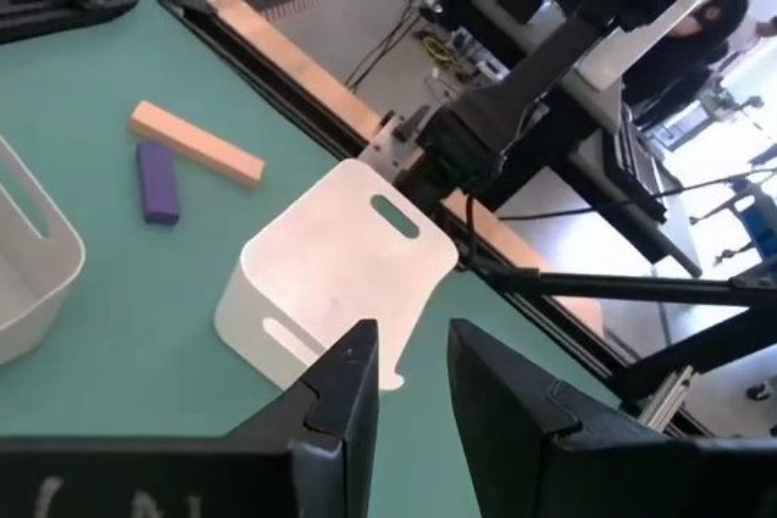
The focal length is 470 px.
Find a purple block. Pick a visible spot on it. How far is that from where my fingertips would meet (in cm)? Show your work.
Where the fingertips would meet: at (412, 345), depth: about 11.0 cm
Purple block: at (156, 157), depth: about 38.2 cm
Ahead = object depth - fingertip depth = 38.2 - 11.0 = 27.2 cm
Right of the fingertips: about -18.5 cm
Down from the fingertips: about -10.6 cm
Total distance = sqrt(ahead^2 + right^2 + down^2) = sqrt(27.2^2 + (-18.5)^2 + (-10.6)^2) = 34.6 cm
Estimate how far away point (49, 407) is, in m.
0.26
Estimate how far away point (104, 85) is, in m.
0.40
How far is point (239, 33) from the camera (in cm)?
54.5
